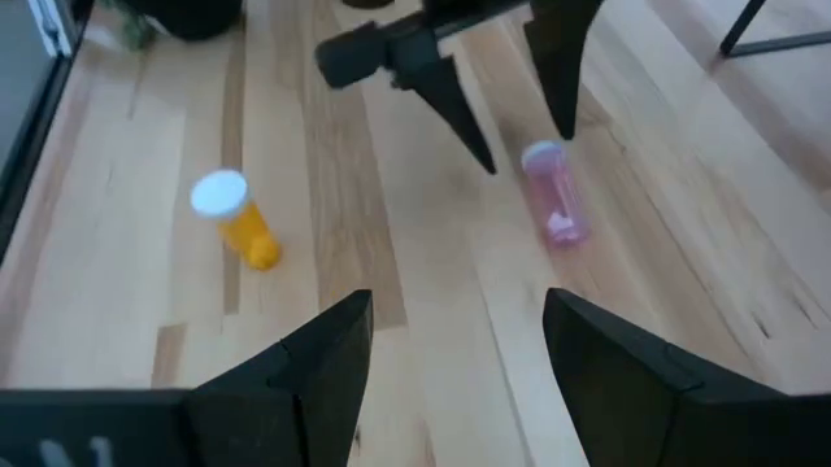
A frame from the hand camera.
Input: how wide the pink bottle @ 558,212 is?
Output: 28 millimeters.
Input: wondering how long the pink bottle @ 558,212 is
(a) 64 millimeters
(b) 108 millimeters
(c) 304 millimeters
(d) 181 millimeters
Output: a
